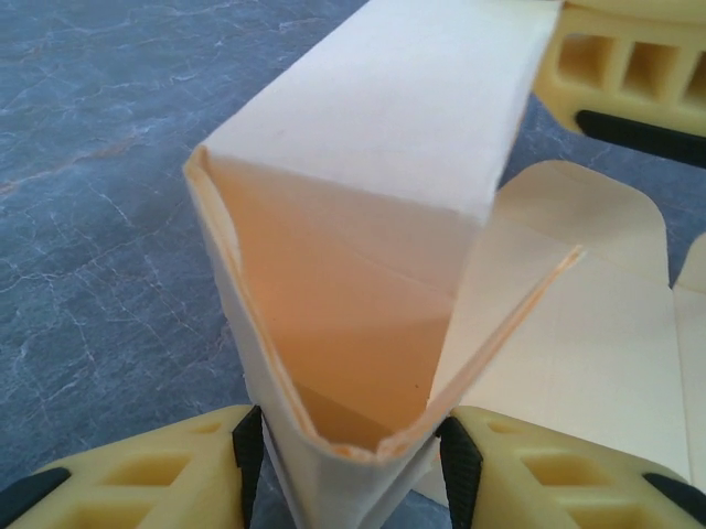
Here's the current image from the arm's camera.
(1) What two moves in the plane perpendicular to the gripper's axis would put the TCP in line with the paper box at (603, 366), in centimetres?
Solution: 9.9 cm to the right, 3.8 cm down.
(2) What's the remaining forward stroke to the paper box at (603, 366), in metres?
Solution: 0.068 m.
